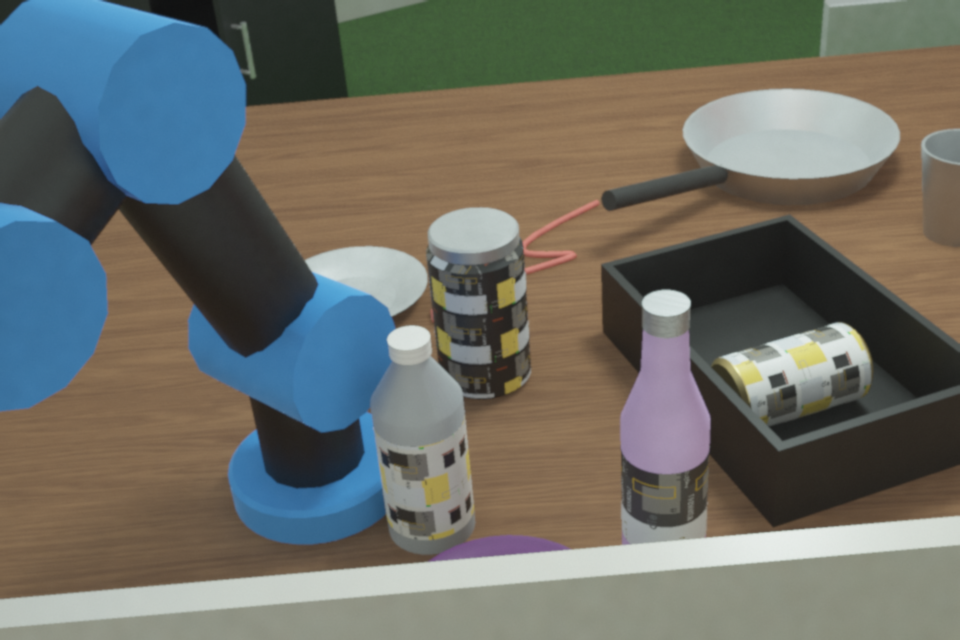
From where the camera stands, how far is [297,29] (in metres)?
2.81

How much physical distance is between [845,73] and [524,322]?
79.7 centimetres

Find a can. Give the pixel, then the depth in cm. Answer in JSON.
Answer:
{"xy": [800, 373], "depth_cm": 100.3}

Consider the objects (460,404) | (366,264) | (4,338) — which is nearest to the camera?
(4,338)

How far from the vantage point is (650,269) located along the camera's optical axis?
115.2cm

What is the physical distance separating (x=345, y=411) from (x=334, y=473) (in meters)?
0.07

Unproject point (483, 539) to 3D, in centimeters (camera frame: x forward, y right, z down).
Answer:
(92.8, 0.3, 16.4)

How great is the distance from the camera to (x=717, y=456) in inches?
39.48

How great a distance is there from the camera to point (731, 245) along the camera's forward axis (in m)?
1.17

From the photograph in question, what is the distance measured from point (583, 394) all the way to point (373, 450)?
208 mm

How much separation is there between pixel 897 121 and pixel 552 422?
716 mm

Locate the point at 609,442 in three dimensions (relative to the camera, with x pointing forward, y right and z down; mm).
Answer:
(1040, 109, 103)

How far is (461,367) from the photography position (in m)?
1.08

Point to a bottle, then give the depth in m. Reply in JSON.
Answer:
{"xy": [664, 433], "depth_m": 0.812}

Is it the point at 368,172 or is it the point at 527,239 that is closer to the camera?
the point at 527,239

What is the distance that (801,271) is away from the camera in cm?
118.1

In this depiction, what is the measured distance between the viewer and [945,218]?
4.085 feet

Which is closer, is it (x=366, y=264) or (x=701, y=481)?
(x=701, y=481)

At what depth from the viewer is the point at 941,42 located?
110.15 inches
